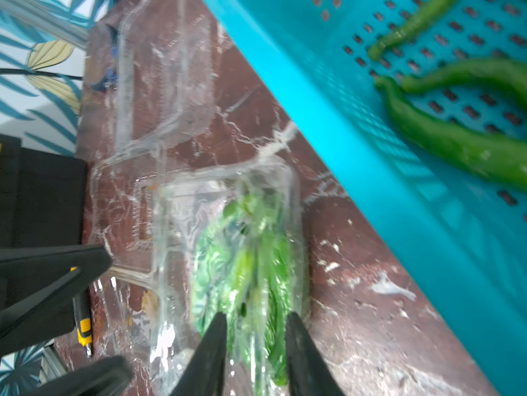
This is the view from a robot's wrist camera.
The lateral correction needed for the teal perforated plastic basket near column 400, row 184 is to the right.
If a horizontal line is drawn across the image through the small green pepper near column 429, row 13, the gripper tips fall below it.
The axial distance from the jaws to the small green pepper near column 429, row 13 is 12 cm.
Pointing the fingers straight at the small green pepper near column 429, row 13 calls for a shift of 11 cm to the right and 12 cm up.
